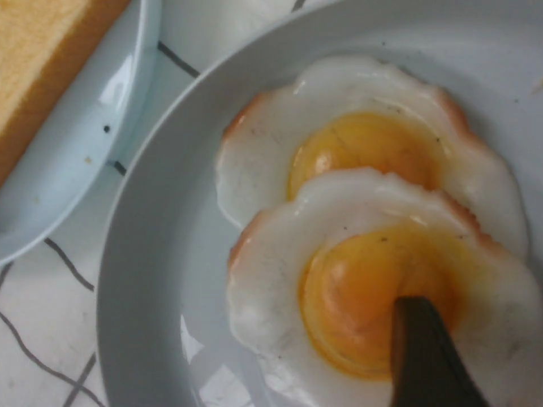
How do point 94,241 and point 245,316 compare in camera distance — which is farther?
point 94,241

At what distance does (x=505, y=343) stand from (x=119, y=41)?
130 mm

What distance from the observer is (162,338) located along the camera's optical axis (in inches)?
6.45

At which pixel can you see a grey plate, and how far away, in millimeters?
(147, 254), 158 millimeters

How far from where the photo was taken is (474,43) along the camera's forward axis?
0.388 ft

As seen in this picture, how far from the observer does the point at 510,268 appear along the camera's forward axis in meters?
0.111

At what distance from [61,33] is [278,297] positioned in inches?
3.69

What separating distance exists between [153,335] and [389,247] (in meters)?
0.087

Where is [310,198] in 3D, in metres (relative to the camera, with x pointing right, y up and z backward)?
(0.009, 0.001, -0.120)

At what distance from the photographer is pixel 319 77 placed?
0.129 m

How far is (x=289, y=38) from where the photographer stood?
0.404ft

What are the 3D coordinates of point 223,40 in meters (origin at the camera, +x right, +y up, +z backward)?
(-0.013, 0.045, -0.145)

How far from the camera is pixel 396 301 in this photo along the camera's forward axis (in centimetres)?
10.9

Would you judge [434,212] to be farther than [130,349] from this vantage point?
No

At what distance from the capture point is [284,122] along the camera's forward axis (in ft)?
0.434

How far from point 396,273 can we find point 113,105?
0.322ft

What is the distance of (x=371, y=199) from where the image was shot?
0.384ft

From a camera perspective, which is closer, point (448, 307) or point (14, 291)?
point (448, 307)
